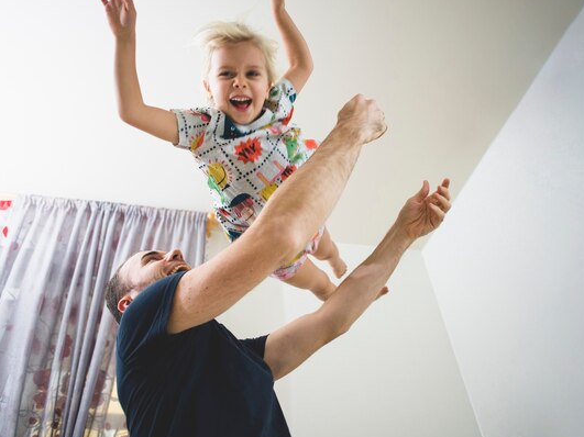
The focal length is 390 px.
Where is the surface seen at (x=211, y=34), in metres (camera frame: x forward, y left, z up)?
(1.17, 0.25, 0.57)

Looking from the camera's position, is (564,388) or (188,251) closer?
(564,388)

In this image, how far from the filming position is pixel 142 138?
1.84 m

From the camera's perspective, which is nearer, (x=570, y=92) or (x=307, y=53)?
(x=307, y=53)

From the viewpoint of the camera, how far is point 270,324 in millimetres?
2094

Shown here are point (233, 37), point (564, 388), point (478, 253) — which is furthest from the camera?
point (478, 253)

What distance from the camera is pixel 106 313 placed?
177cm

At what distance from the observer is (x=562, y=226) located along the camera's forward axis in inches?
58.5

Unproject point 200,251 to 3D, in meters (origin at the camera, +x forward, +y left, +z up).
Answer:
(2.10, 0.50, -0.18)

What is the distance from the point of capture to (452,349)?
2.21 meters

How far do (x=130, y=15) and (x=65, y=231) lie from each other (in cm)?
153

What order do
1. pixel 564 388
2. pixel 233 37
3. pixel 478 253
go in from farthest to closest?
pixel 478 253
pixel 564 388
pixel 233 37

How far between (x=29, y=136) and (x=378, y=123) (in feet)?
5.75

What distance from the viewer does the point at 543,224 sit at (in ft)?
5.19

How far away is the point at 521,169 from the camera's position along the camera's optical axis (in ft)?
5.75

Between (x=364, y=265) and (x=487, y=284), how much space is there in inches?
44.8

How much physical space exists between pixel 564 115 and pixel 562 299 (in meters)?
0.69

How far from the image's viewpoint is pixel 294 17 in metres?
1.47

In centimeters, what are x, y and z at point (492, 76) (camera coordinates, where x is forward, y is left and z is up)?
(171, -86, 61)

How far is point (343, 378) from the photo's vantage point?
2.00 metres

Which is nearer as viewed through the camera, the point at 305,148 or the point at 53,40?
the point at 305,148

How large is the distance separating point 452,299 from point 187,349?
182 cm

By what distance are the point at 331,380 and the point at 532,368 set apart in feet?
2.88
